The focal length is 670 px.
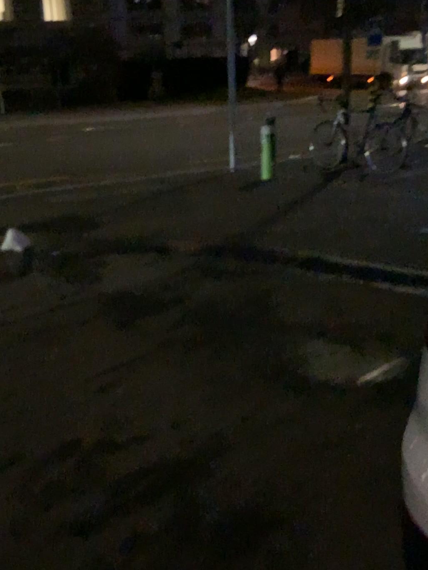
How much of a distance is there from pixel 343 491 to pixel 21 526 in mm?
1110

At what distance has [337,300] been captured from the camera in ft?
14.2

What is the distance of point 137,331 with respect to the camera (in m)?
3.80

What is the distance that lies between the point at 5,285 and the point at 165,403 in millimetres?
2056

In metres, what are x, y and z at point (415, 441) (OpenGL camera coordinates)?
(0.43, -0.34, -1.45)

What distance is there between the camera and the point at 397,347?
3.61 metres

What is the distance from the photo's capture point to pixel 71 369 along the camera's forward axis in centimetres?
334

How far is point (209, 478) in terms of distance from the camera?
2456 mm

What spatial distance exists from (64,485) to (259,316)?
1.89 meters

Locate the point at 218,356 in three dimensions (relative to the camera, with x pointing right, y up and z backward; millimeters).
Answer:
(24, -373, -3474)

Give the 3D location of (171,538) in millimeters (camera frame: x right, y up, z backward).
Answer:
(-136, -814, -2144)

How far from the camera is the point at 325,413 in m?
2.92

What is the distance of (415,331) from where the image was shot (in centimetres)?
388

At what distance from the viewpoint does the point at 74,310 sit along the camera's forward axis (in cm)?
413

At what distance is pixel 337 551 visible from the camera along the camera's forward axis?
2083 mm
